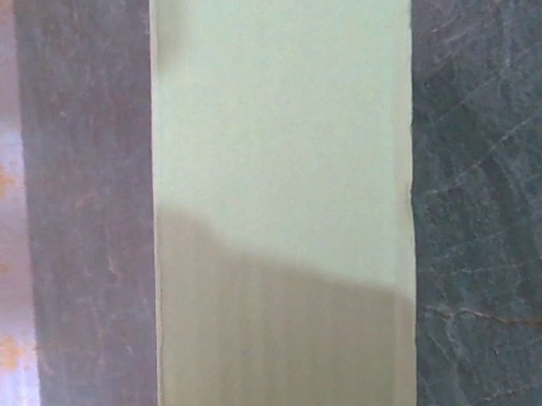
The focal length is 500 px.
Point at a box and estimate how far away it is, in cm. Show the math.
Pixel: (281, 226)
Endpoints: (157, 278), (413, 275)
Span in pixels = √((413 − 157)² + (278 − 275)²) = 256 px
True span ≈ 3.9 cm
Distance from the camera = focal length × true span ÷ span in pixels = 500 × 3.9 ÷ 256 = 7.6 cm
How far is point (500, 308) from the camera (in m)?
0.145
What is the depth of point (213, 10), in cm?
7.6
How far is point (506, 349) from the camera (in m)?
0.144
